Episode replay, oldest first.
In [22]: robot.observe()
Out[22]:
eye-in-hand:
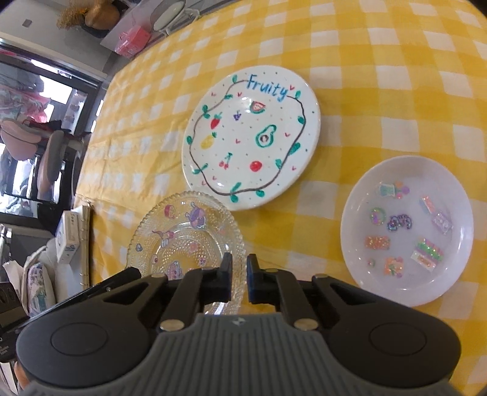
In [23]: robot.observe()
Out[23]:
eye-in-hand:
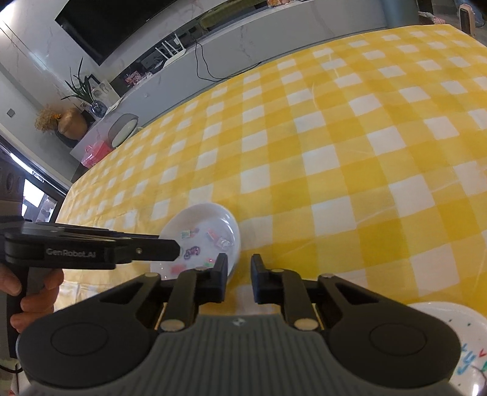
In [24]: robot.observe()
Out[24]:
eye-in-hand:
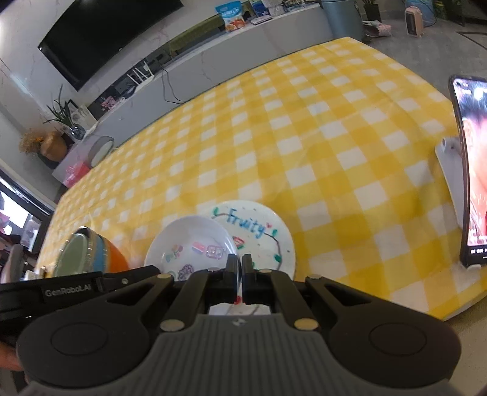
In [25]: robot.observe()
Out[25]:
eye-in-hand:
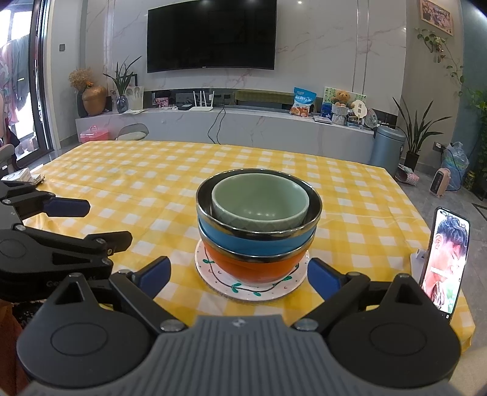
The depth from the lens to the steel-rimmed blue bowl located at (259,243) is 18.6 centimetres.
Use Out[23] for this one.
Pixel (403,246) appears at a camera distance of 11.9 centimetres.
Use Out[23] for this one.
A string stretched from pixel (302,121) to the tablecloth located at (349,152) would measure 6.9 centimetres.
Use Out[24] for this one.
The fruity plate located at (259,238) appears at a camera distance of 21.9 centimetres.
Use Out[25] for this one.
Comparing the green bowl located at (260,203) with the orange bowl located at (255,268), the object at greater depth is the green bowl.
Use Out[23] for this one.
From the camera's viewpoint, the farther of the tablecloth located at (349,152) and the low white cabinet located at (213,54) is the low white cabinet.
